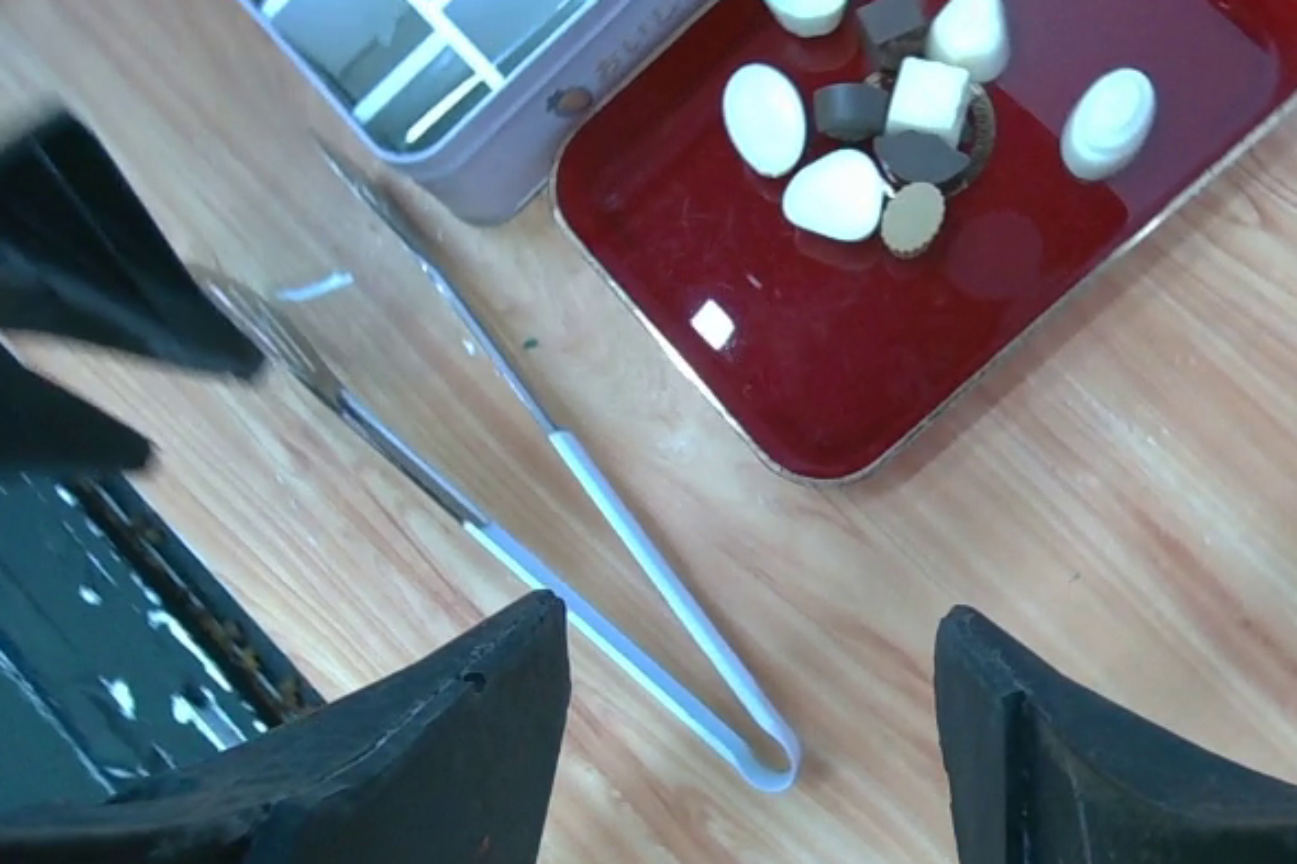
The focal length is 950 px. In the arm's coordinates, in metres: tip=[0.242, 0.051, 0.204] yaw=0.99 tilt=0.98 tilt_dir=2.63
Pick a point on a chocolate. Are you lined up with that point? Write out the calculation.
Chocolate: pixel (915, 154)
Spot straight below the gripper: (829, 607)
Error right in the picture ≈ 0.033 m
Error up in the picture ≈ 0.157 m
Picture right, in the arm's axes = (cos(yaw), sin(yaw)) = (cos(0.99), sin(0.99)) = (0.549, 0.836)
Picture up, in the arm's axes = (-sin(yaw), cos(yaw)) = (-0.836, 0.549)
Move = error right × picture right + error up × picture up = 0.033 × (0.549, 0.836) + 0.157 × (-0.836, 0.549) = (-0.113, 0.114) m
Target = tip + move = (0.242, 0.051) + (-0.113, 0.114) = (0.129, 0.165) m
Distance to move = √((-0.113)² + 0.114²) = 0.161 m
Lined up (within 0.02 m)? 0.161 ≥ 0.02, so no
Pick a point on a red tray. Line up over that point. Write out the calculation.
Red tray: pixel (832, 337)
Spot straight below the gripper: (829, 607)
Error right in the picture ≈ 0.002 m
Error up in the picture ≈ 0.097 m
Picture right, in the arm's axes = (cos(yaw), sin(yaw)) = (cos(0.99), sin(0.99)) = (0.549, 0.836)
Picture up, in the arm's axes = (-sin(yaw), cos(yaw)) = (-0.836, 0.549)
Move = error right × picture right + error up × picture up = 0.002 × (0.549, 0.836) + 0.097 × (-0.836, 0.549) = (-0.080, 0.055) m
Target = tip + move = (0.242, 0.051) + (-0.080, 0.055) = (0.162, 0.106) m
Distance to move = √((-0.080)² + 0.055²) = 0.097 m
Already lined up (within 0.02 m)? 0.097 ≥ 0.02, so no
